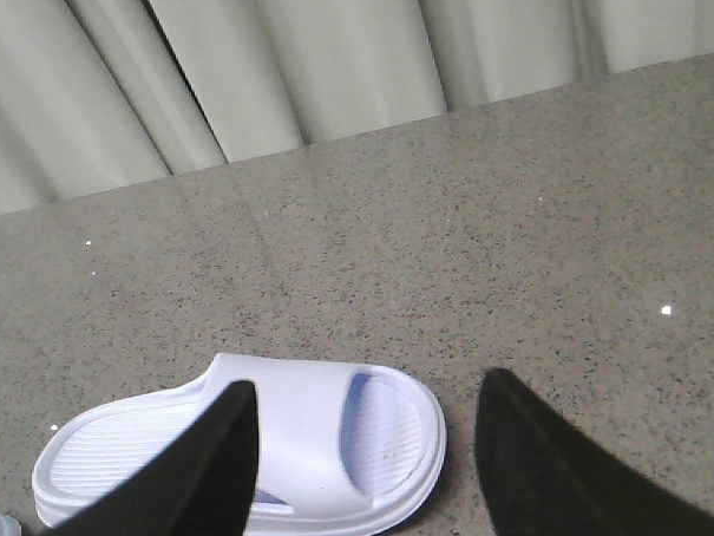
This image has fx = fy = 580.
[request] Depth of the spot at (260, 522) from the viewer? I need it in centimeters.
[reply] Approximately 28.3 cm
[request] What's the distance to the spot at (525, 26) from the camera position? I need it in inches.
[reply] Approximately 22.5 in
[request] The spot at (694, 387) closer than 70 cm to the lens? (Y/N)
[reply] Y
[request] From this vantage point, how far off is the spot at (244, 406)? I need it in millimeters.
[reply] Approximately 101 mm
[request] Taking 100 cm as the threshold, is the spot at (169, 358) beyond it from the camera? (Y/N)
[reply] N
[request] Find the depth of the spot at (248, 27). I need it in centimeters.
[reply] Approximately 60.0 cm
